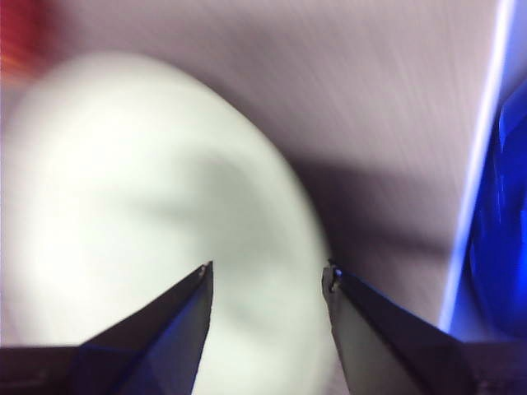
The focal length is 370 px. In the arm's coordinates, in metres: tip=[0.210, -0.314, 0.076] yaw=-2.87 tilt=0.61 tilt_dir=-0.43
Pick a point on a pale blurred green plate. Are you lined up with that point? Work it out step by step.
Pale blurred green plate: at (149, 206)
Spot straight below the gripper: (269, 273)
Gap right in the image ≈ -0.103 m
Gap up in the image ≈ 0.025 m
Image right, in the arm's axes = (cos(yaw), sin(yaw)) = (cos(-2.87), sin(-2.87)) = (-0.963, -0.268)
Image up, in the arm's axes = (-sin(yaw), cos(yaw)) = (0.268, -0.963)
Move = gap right · image right + gap up · image up = -0.103 · (-0.963, -0.268) + 0.025 · (0.268, -0.963) = (0.106, 0.004) m
New position = tip + move = (0.210, -0.314) + (0.106, 0.004) = (0.316, -0.310) m
Length of the move = √(0.106² + 0.004²) = 0.106 m
Lined up (within 0.02 m)? 0.106 ≥ 0.02, so no
